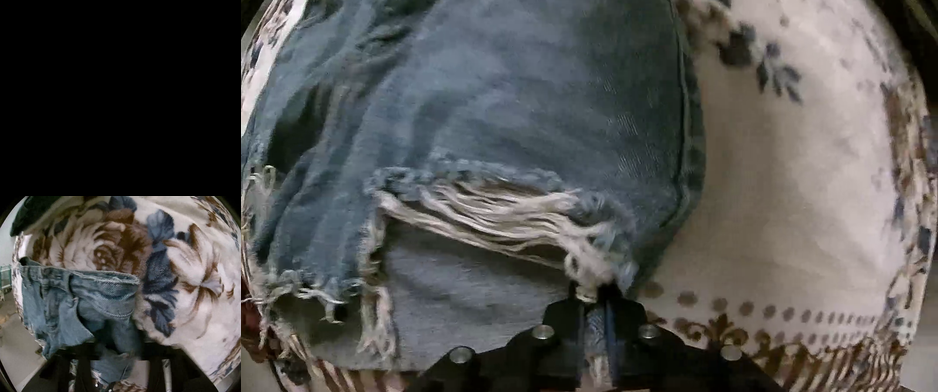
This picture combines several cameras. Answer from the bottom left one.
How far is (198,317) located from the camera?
0.062 m
